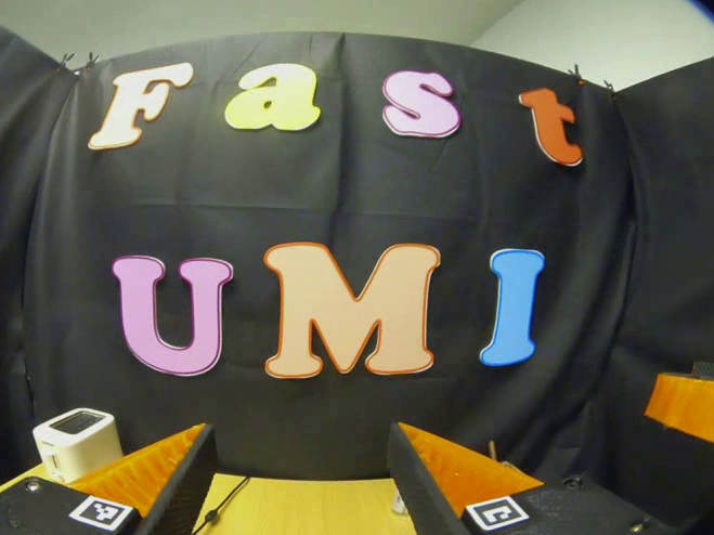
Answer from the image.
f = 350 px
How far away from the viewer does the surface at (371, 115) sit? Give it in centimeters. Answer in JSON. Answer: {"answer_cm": 68.1}
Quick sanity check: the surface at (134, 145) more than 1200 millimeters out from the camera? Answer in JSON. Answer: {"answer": false}
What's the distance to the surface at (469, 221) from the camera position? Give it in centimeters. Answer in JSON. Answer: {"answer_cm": 66.0}
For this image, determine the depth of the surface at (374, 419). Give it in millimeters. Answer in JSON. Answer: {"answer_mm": 664}
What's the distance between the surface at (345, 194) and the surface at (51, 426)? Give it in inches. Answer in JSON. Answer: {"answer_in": 34.2}
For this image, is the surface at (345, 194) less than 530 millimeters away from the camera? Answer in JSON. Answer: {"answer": false}
